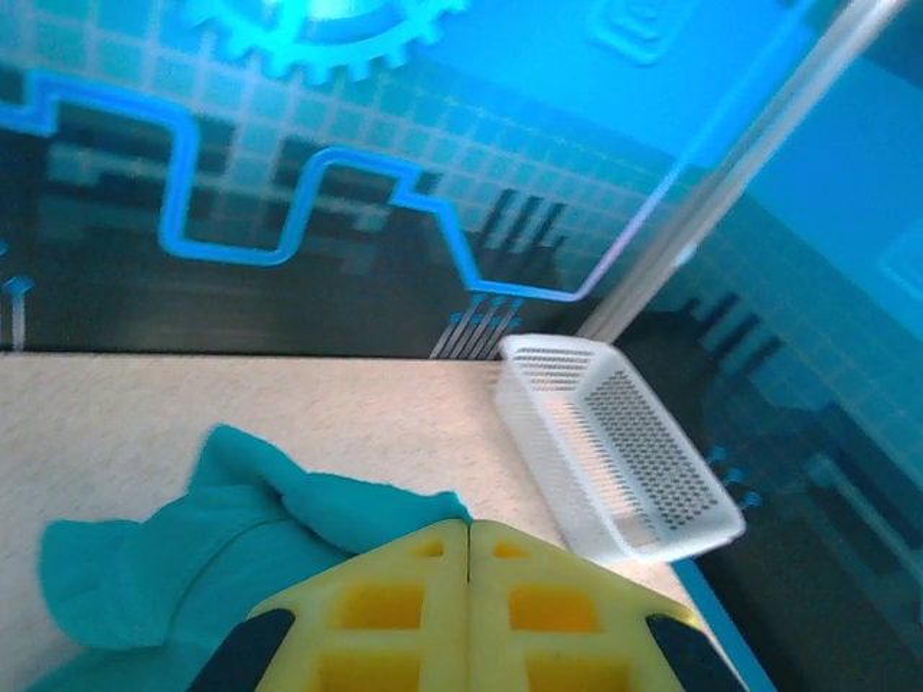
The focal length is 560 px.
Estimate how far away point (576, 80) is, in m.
0.595
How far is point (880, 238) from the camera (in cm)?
63.9
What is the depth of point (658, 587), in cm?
73.4
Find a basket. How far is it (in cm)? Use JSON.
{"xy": [620, 447], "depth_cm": 88.4}
